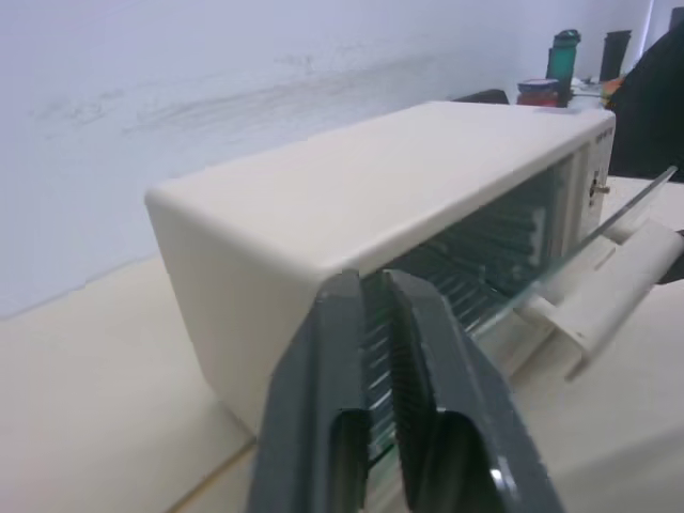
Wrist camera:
What's the depth to pixel x=33, y=299?
In this image, the depth of pixel x=33, y=299 is roughly 485 mm.
Can you tell if pixel x=491, y=42 is closer to the camera than pixel x=493, y=271? Write 1 for yes and 0 for no.
0
Range to pixel x=602, y=182?
From where the picture was taken, pixel x=602, y=182 is about 319 mm away.
i need the depth for pixel x=270, y=49
From where the picture was taken, pixel x=270, y=49 is about 600 mm away.
Where along the depth axis is pixel x=449, y=268, counting from the camera?
Pixel x=449, y=268 has a depth from the camera of 368 mm.
How far back from the lens is pixel x=48, y=111?
The picture puts pixel x=48, y=111 at a depth of 448 mm.
